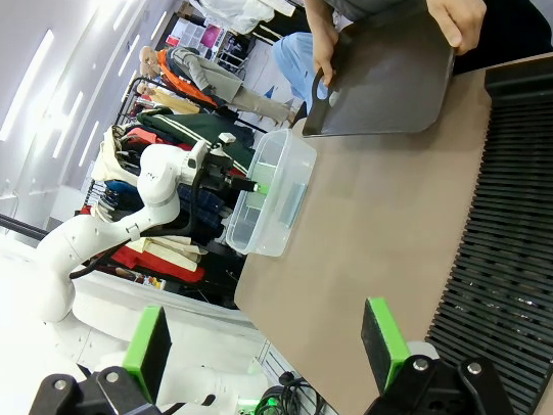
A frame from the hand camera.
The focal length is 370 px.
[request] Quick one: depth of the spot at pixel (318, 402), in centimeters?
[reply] 77.9 cm
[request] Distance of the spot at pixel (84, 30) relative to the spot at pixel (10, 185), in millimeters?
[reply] 1848 mm
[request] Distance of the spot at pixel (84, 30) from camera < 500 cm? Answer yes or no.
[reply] yes
